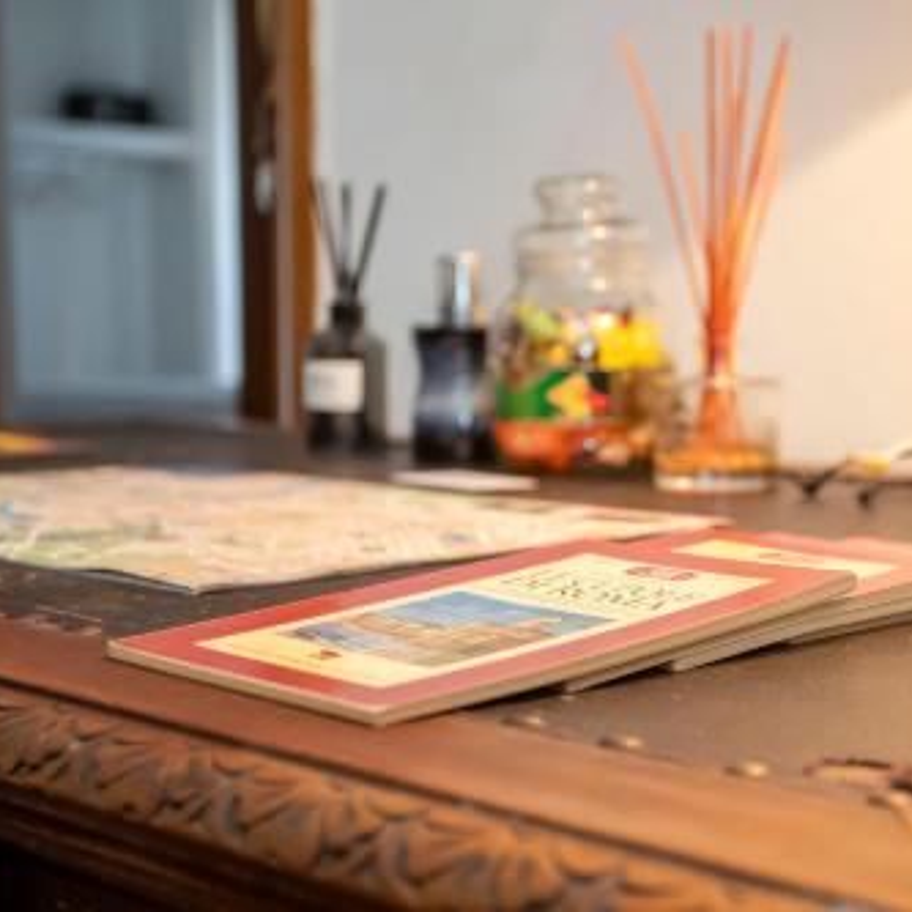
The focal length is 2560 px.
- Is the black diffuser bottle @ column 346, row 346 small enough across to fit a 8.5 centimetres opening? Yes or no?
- yes
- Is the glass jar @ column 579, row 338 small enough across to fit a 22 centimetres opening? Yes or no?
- yes
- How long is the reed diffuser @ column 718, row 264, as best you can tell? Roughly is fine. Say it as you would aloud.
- twenty-six centimetres
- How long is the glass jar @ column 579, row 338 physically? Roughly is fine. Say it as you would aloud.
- seventeen centimetres
